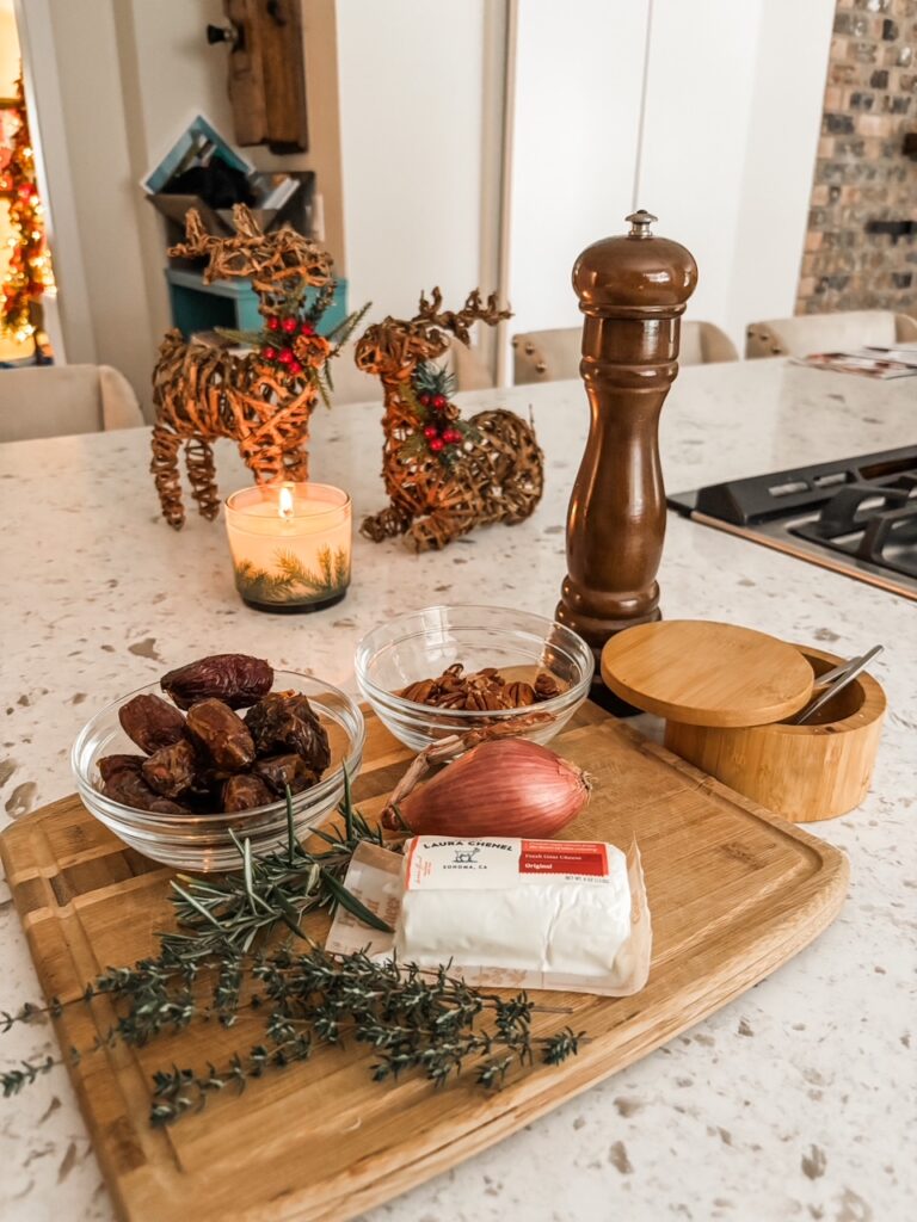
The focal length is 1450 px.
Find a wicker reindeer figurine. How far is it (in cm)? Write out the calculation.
Position in the image: (252, 377)
Edge pixels: (179, 526), (287, 229)
Size in pixels = sqrt((287 - 179)^2 + (526 - 229)^2) = 316 px
True size ≈ 22.7 cm
Depth = focal length * true size / size in pixels = 1450 * 22.7 / 316 = 104.2 cm
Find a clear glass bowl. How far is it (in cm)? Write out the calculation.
Position in the image: (215, 827)
Edge pixels: (91, 810), (359, 759)
Size in pixels = sqrt((359 - 91)^2 + (810 - 759)^2) = 273 px
True size ≈ 12.8 cm
Depth = focal length * true size / size in pixels = 1450 * 12.8 / 273 = 68.0 cm
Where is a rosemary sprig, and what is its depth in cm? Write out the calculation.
Position in the image: (275, 884)
Edge pixels: (160, 936), (380, 838)
Size in pixels = sqrt((380 - 160)^2 + (936 - 838)^2) = 241 px
True size ≈ 10.8 cm
Depth = focal length * true size / size in pixels = 1450 * 10.8 / 241 = 65.0 cm
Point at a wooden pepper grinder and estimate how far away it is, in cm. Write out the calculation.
Position in the image: (622, 434)
Edge pixels: (601, 702), (641, 210)
Size in pixels = sqrt((641 - 601)^2 + (702 - 210)^2) = 494 px
True size ≈ 28.2 cm
Depth = focal length * true size / size in pixels = 1450 * 28.2 / 494 = 82.8 cm
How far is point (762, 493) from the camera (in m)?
1.244
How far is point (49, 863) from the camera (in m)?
0.694
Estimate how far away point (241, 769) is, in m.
0.685
